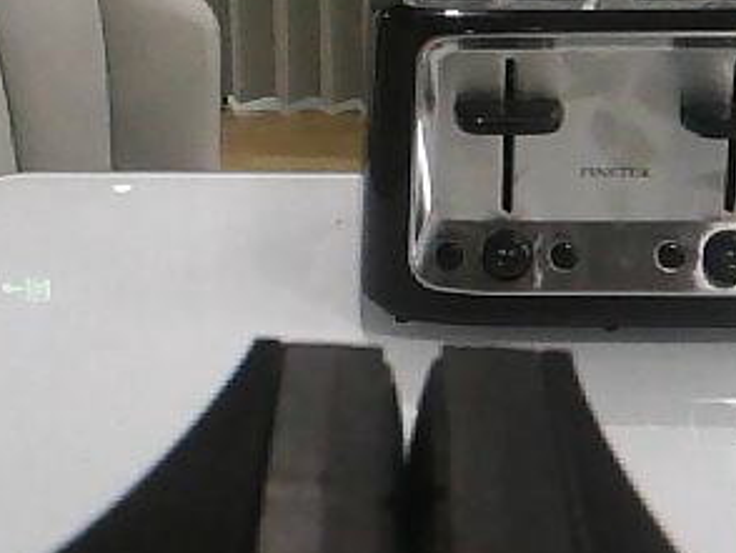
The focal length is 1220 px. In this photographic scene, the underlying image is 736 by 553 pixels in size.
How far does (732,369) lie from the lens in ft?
2.031

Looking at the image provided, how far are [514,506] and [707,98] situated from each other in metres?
0.553

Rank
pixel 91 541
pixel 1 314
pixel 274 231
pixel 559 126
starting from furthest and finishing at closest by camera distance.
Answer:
pixel 274 231 → pixel 1 314 → pixel 559 126 → pixel 91 541

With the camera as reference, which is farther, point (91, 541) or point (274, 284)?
point (274, 284)

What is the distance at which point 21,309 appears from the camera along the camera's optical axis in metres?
0.707

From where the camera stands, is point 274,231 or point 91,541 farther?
point 274,231

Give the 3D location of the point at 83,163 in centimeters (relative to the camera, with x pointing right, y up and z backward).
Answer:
(-38.5, 15.4, -167.4)

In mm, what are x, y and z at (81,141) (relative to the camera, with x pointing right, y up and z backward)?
(-387, 184, -1668)

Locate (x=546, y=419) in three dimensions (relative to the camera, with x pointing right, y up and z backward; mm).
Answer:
(15, -12, -104)

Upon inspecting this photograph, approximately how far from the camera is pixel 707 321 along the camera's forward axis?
0.644 metres

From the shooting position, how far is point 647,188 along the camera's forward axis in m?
0.629

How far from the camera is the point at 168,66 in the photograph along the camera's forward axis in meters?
1.647

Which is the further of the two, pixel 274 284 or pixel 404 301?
pixel 274 284

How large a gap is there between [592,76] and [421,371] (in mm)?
171

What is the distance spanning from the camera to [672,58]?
0.605 metres

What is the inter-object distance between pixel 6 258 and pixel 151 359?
0.191 m

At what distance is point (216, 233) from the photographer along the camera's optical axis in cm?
82.5

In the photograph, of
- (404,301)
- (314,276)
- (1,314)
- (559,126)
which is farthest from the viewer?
(314,276)

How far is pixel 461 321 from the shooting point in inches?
25.68

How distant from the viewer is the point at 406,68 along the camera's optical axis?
2.013ft

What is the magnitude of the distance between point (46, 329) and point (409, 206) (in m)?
0.211

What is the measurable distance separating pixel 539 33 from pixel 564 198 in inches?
3.45

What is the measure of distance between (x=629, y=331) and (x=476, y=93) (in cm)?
15.6
